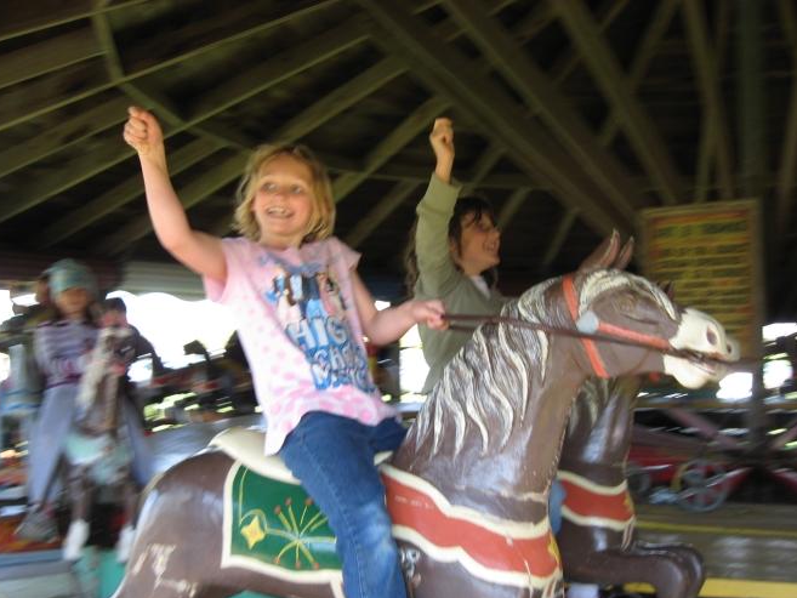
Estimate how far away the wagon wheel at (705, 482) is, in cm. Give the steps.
Endpoints: (671, 486), (731, 486)
Actual size ~ 30.2 cm
Apparent size = 731 - 671 = 60 px
Focal length ~ 800 px
Distance = focal length * actual size / apparent size = 800 * 30.2 / 60 = 402.7 cm
